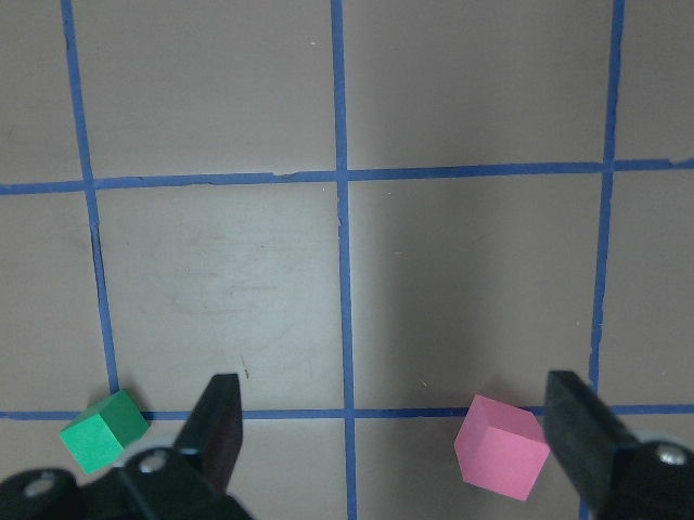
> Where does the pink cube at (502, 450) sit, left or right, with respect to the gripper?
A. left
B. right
B
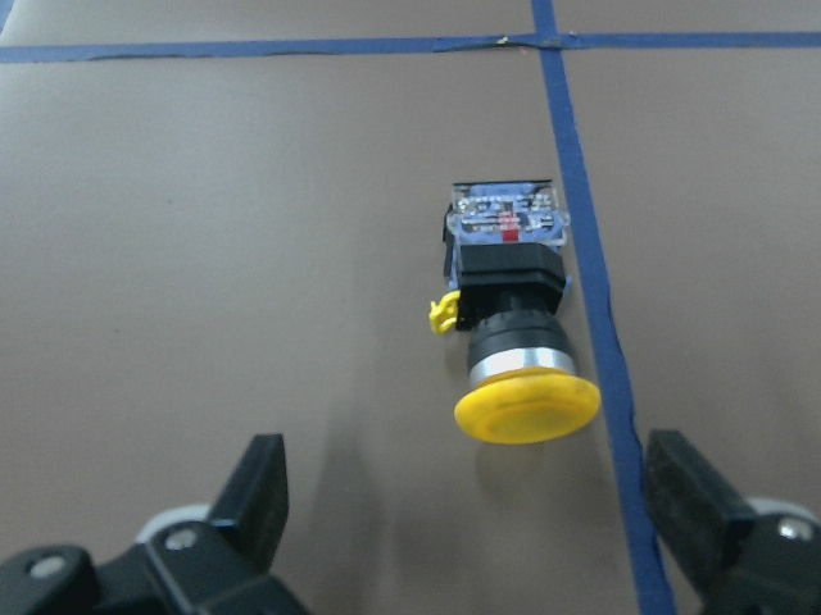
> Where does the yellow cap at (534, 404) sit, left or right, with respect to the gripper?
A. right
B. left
A
